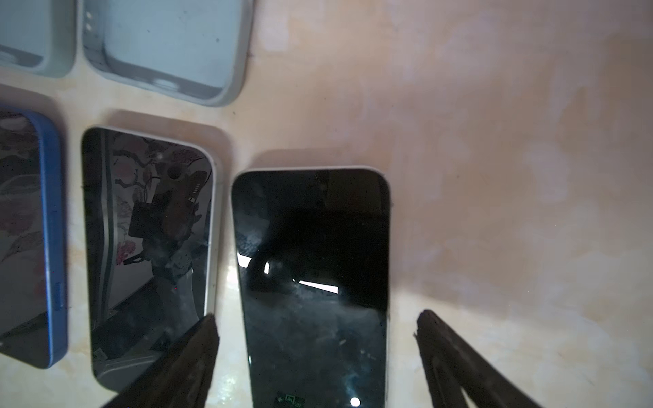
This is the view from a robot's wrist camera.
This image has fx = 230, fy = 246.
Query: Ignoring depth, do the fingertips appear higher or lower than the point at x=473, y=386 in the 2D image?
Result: higher
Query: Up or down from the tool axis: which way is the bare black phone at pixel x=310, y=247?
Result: up
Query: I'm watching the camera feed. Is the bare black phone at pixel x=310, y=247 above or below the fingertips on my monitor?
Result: above
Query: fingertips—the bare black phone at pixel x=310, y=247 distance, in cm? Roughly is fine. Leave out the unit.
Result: 3
